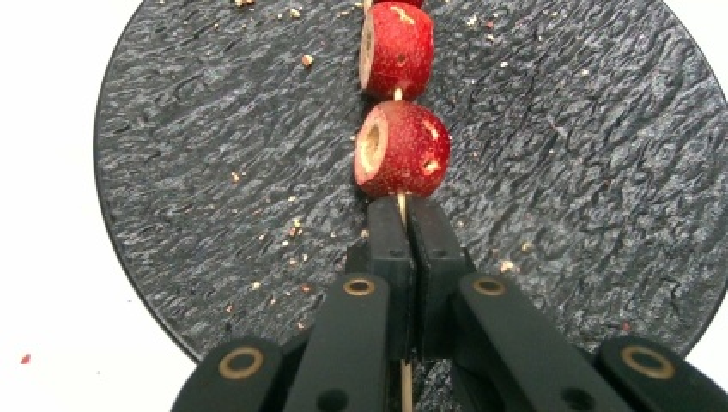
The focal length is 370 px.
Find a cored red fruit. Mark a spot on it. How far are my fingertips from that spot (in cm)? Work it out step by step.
Where the fingertips would meet: at (396, 230), depth ≈ 11.4 cm
Cored red fruit: at (402, 138), depth ≈ 9.4 cm
Ahead = object depth - fingertip depth = 9.4 - 11.4 = -2.0 cm
Right of the fingertips ≈ 0.0 cm
Down from the fingertips ≈ -2.5 cm
Straight-line distance = √(ahead² + right² + down²) = √((-2.0)² + 0.0² + (-2.5)²) = 3.2 cm
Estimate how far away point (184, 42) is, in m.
0.13
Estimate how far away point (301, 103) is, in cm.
13.4
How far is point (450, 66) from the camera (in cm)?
14.5
